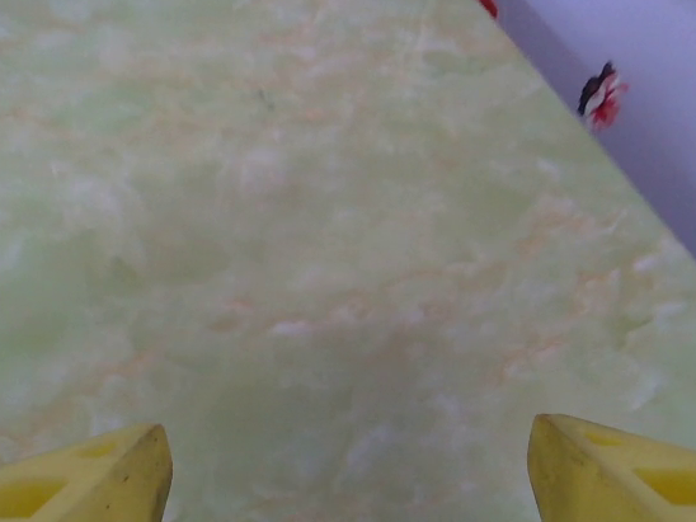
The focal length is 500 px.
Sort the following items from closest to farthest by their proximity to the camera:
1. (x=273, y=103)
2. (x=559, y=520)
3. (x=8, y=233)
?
(x=559, y=520)
(x=8, y=233)
(x=273, y=103)

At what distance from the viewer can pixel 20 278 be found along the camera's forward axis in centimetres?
19.5

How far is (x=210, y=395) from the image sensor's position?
0.181m

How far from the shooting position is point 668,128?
312 mm

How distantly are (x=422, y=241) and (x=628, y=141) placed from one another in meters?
0.201

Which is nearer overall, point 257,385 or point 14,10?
point 257,385

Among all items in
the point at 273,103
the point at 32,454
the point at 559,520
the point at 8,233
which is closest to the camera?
the point at 559,520

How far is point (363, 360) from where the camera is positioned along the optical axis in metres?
0.198

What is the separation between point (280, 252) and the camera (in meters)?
0.221

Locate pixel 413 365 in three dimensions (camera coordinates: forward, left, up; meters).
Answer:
(0.200, -0.026, -0.042)

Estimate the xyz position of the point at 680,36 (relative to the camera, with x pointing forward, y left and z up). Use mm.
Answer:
(293, -199, 134)

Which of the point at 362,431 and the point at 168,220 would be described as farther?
the point at 168,220

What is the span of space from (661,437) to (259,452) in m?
0.157

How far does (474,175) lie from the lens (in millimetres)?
266

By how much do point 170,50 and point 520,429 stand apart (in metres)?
0.274

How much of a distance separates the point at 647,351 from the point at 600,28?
0.797 ft

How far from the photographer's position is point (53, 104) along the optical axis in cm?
25.0

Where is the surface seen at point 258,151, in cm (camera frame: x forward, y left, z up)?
(25.3, 4.6, 5.6)

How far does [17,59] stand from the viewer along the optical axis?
0.266 metres

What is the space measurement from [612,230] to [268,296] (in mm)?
181

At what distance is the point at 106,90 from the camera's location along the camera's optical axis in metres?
0.262

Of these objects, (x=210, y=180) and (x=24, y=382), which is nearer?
(x=24, y=382)

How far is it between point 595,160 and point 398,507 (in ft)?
0.736
